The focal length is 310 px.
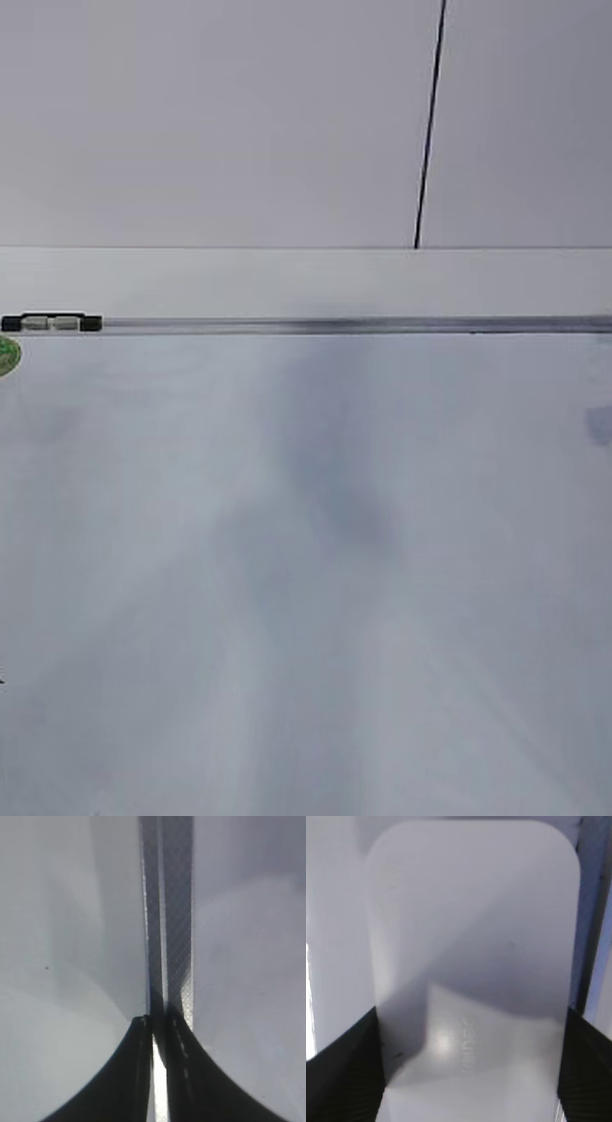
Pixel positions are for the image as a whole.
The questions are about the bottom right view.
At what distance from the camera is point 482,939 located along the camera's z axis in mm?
96

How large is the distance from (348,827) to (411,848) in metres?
0.044

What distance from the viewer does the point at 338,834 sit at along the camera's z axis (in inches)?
4.75

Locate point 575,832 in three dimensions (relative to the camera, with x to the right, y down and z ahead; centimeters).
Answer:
(4.2, -4.9, 10.9)

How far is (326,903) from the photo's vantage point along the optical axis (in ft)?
0.432

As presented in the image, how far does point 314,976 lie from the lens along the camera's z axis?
145mm

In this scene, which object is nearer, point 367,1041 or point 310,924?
point 367,1041

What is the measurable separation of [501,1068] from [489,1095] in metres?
0.012

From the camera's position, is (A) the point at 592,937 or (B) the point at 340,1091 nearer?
(B) the point at 340,1091

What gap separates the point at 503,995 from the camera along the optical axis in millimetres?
101

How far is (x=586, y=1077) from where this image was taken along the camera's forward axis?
0.278 ft

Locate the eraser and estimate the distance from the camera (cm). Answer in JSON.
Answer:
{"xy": [471, 944], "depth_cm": 9.7}

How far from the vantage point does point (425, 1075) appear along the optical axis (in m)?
0.114

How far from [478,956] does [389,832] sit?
0.045 metres

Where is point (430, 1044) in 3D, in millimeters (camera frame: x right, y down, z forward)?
(-10, 26, 109)

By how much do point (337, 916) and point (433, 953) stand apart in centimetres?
5.8

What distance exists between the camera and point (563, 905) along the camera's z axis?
3.59 inches

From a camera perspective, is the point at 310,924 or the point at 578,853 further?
the point at 310,924
